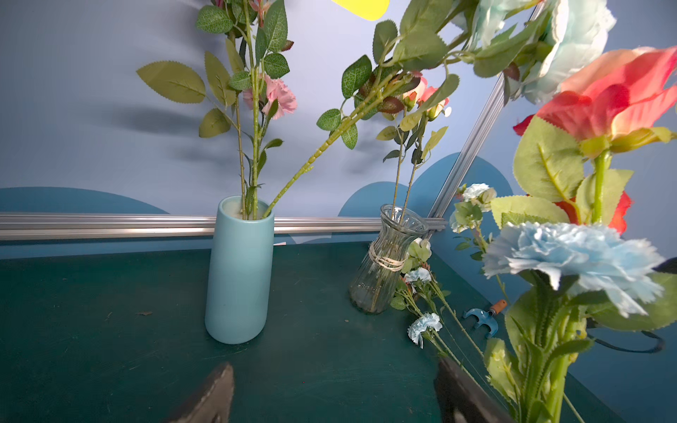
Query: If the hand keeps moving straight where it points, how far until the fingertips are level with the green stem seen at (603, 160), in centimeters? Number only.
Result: 9.9
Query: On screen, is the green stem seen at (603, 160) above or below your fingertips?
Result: above
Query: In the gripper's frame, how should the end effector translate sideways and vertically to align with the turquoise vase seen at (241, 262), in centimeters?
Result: 12.0 left and 8.7 down
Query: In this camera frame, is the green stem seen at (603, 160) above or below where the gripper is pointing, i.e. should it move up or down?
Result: up
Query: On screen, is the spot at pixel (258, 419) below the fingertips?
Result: yes
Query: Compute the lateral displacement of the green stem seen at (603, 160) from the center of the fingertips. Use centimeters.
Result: 18.2 right
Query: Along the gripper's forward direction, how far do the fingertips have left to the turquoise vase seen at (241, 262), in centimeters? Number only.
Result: 19.0
